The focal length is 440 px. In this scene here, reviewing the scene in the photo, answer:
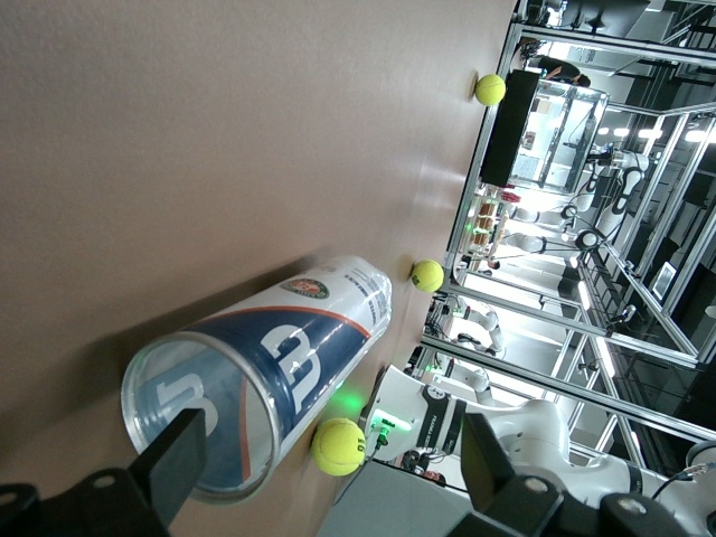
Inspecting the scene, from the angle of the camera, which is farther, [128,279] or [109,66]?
[128,279]

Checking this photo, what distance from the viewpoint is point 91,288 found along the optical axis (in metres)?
0.155

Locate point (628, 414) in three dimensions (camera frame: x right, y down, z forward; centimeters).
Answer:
(90.4, 47.9, 145.7)

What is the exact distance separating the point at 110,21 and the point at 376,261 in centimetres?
45.2

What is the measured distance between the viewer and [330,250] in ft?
1.273

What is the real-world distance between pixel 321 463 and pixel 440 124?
1.776 feet

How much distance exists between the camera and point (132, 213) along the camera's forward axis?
0.162 meters

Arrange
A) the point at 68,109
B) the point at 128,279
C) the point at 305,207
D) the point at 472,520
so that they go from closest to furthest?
the point at 472,520 → the point at 68,109 → the point at 128,279 → the point at 305,207

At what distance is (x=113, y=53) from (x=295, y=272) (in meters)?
0.205

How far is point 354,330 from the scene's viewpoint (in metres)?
0.265

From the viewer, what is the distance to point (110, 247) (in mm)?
158

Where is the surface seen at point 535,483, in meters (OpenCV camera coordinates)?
(0.043, 0.052, 0.107)

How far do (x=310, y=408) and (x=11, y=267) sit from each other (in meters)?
0.134

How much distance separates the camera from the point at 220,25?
177 mm

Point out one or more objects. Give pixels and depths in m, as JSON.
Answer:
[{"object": "tennis can", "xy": [263, 380], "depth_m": 0.182}]

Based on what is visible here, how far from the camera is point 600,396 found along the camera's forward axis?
4.892ft

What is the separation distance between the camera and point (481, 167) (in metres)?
2.004
